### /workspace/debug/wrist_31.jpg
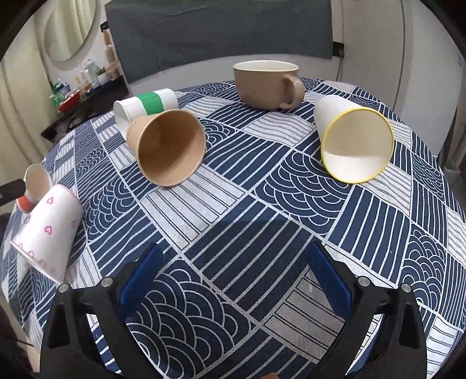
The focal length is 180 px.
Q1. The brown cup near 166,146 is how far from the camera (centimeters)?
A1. about 20.2 cm

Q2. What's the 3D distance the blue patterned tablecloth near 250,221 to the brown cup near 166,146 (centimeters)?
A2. about 14.0 cm

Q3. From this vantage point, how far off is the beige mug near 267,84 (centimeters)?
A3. about 20.3 cm

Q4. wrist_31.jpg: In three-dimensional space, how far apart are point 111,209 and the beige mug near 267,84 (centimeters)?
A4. about 24.2 cm

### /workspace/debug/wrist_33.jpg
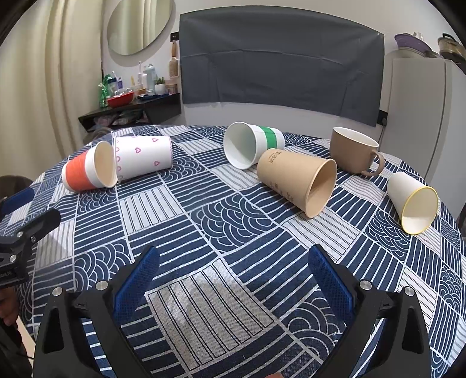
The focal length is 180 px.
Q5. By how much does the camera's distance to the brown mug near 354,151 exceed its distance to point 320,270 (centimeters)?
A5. about 17.4 cm

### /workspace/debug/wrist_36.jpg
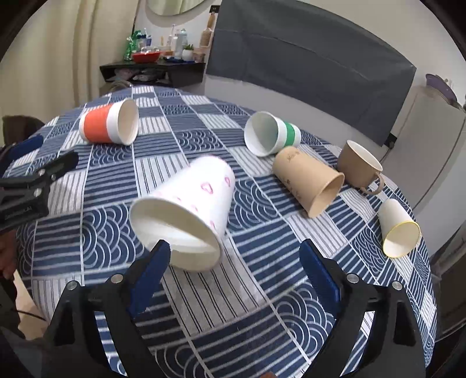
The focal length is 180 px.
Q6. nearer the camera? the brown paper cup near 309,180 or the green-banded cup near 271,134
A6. the brown paper cup

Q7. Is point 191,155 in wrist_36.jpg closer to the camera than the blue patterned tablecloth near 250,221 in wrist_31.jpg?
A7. no

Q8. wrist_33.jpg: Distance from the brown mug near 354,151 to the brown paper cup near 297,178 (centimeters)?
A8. about 17.5 cm

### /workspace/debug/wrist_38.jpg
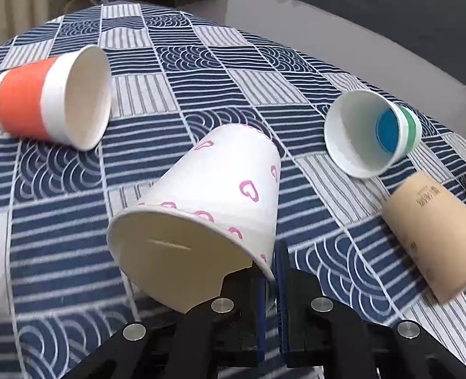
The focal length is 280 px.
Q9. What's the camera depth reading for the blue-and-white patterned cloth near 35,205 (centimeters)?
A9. about 15.5 cm

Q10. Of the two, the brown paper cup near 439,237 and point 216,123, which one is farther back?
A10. point 216,123

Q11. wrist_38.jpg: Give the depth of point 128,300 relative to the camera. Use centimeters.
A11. about 13.4 cm

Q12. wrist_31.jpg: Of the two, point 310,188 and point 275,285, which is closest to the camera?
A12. point 275,285

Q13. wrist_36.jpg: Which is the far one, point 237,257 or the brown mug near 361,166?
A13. the brown mug near 361,166

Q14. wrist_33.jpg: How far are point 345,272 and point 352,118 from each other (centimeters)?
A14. about 105.0 cm

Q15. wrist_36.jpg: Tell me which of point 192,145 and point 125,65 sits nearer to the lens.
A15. point 192,145

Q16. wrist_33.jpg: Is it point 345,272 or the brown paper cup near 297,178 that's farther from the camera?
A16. the brown paper cup near 297,178

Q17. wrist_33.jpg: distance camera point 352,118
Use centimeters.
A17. about 81.2 cm

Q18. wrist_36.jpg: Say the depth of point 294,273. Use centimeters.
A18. about 15.9 cm

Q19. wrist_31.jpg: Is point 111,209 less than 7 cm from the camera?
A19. no

